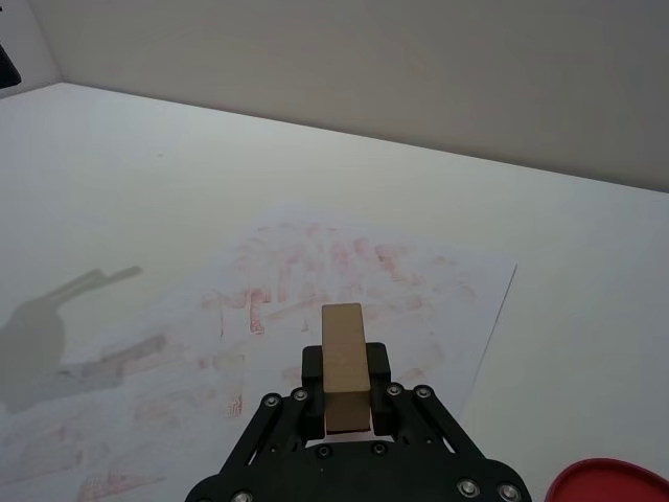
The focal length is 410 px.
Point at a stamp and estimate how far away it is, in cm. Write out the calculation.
Position in the image: (344, 335)
Edge pixels: (343, 303), (349, 431)
Apparent span = √((349 - 343)² + (431 - 303)²) = 128 px
True span ≈ 5.3 cm
Distance from the camera = focal length · true span / apparent span = 410 · 5.3 / 128 = 17.0 cm
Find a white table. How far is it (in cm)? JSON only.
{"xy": [158, 157], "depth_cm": 46.5}
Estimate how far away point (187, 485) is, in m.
0.19
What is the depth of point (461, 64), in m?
0.39
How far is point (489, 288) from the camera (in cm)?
27.9
